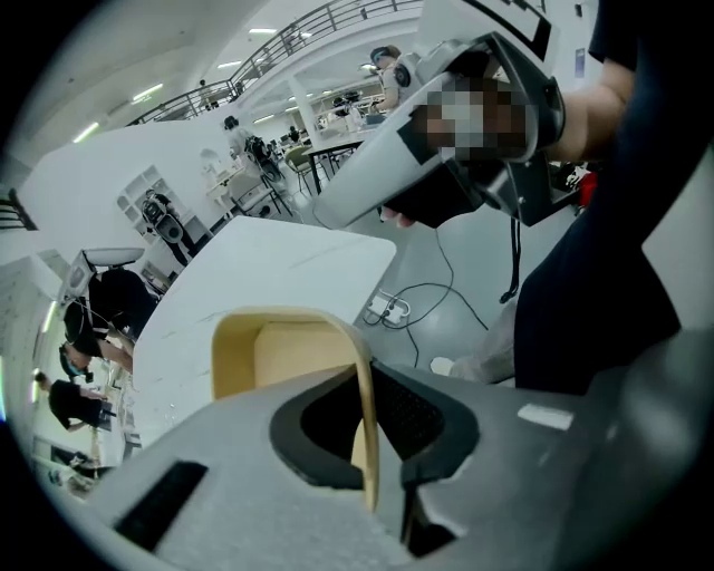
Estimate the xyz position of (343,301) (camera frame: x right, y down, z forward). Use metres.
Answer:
(-0.024, 0.025, 0.238)

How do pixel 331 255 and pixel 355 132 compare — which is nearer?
pixel 331 255

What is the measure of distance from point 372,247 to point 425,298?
92.2cm

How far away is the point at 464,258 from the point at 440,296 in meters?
0.420

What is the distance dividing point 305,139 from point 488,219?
519.6cm

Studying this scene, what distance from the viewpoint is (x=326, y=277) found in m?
0.273

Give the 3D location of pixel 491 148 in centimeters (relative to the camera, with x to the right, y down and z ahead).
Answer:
(7.6, -7.8, 6.6)

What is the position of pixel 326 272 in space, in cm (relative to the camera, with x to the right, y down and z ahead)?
(-5.6, -2.0, 27.9)

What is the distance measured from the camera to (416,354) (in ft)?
2.975

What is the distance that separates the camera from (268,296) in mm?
284

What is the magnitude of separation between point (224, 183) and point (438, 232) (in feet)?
9.833

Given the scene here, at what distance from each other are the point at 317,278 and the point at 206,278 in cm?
39.7

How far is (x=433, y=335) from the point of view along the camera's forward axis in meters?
0.942

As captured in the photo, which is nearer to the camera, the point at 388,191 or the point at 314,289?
the point at 388,191

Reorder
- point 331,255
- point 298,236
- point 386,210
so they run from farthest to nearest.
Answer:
point 298,236 > point 331,255 > point 386,210

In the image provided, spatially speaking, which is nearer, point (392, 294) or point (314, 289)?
point (314, 289)

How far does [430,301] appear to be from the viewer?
1068 millimetres

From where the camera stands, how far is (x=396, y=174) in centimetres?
7.5

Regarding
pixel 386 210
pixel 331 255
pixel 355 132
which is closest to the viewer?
pixel 386 210

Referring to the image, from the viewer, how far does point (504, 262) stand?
3.554 ft

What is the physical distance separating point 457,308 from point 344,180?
1136 mm

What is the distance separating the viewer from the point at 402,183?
0.078 meters

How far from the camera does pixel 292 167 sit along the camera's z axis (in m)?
2.429
